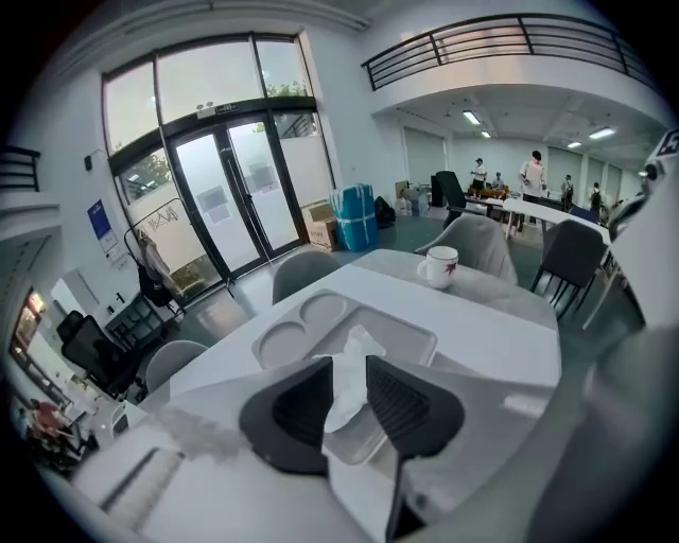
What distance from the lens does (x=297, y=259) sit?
64.9 centimetres

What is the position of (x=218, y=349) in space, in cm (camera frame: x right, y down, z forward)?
(-34.1, 19.9, 34.7)

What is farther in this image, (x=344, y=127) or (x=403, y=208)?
(x=403, y=208)

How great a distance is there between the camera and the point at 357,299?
1.359 ft

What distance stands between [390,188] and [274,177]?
7.995ft

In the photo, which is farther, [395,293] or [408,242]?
[408,242]

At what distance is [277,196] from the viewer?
2.295m

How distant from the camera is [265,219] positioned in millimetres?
2310

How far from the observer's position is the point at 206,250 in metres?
1.865

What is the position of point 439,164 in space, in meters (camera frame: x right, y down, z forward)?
(3.029, -3.518, 3.978)

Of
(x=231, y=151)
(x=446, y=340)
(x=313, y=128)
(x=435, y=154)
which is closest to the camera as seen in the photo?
(x=446, y=340)

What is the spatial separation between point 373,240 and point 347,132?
200.1 cm

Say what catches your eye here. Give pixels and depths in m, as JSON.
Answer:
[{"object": "crumpled white tissue", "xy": [359, 353], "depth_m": 0.201}]

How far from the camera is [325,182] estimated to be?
2.652 meters

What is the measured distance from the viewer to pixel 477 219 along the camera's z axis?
0.605m

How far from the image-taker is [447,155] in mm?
4060

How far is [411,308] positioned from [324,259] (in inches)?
16.61

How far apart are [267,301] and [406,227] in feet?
8.531
